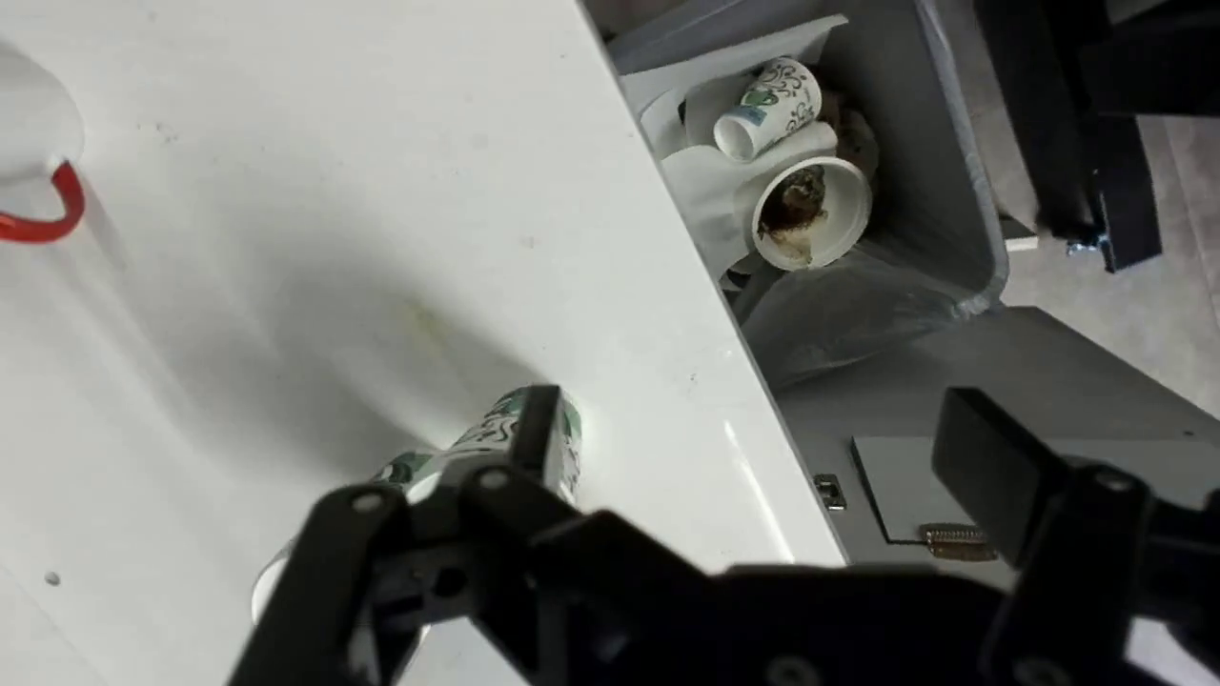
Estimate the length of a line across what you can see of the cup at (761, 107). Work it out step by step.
True size ≈ 6.9 cm
Opposite edges: (744, 92), (791, 133)
Size in the image = √((791 − 744)² + (133 − 92)²) = 62 px
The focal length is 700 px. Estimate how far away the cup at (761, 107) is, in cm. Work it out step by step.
Distance = focal length × true size / size in the image = 700 × 6.9 / 62 = 77.9 cm
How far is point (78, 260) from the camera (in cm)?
45.7
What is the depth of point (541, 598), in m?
0.096
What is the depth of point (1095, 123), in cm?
100.7
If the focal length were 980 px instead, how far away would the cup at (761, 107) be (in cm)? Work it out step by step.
Distance = focal length × true size / size in the image = 980 × 6.9 / 62 = 109.1 cm
